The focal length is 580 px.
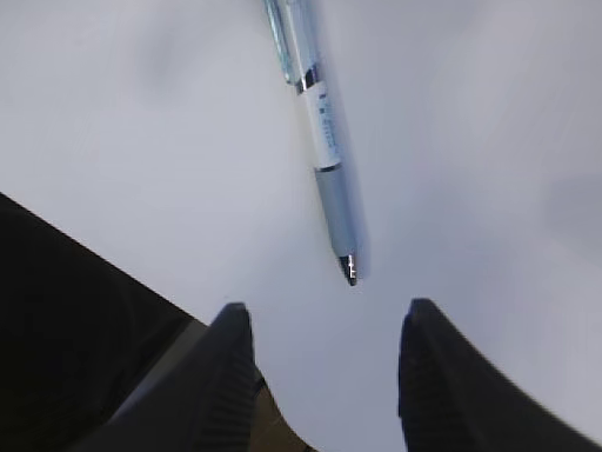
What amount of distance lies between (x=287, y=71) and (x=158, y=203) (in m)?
0.084

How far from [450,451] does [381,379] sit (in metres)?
0.198

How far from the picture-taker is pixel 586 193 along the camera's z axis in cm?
23.2

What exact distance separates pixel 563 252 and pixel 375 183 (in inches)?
3.36

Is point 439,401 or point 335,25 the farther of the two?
point 335,25

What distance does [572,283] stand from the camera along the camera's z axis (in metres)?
0.247

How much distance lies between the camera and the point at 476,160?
9.19 inches

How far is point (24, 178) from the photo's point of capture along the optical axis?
10.32 inches

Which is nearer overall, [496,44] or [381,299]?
[496,44]

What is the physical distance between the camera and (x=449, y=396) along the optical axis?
8.4cm

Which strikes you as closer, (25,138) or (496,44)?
(496,44)

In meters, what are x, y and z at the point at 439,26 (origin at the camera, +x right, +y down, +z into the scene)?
(0.053, -0.077, 0.217)

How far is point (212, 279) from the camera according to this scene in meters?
0.269

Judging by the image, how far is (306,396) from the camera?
0.286m

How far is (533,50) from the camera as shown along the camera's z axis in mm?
216

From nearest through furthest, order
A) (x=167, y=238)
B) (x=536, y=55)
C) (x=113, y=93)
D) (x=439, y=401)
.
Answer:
(x=439, y=401) → (x=536, y=55) → (x=113, y=93) → (x=167, y=238)

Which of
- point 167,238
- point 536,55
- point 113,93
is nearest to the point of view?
point 536,55

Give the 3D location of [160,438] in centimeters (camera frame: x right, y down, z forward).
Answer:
(-1.7, 2.6, 7.4)

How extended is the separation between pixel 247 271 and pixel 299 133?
0.225 ft

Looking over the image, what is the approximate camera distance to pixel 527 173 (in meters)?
0.232

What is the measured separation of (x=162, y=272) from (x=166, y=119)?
7.2 cm

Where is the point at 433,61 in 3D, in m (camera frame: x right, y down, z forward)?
(0.052, -0.064, 0.222)

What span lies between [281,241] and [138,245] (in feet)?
0.217
